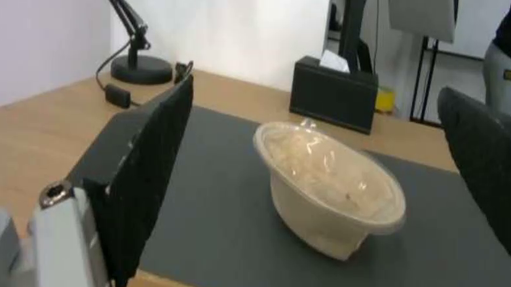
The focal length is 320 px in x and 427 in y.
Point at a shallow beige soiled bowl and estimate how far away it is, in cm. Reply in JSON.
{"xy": [329, 188], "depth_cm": 43.9}
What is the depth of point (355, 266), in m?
0.372
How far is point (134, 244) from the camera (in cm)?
9.0
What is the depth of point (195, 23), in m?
0.950
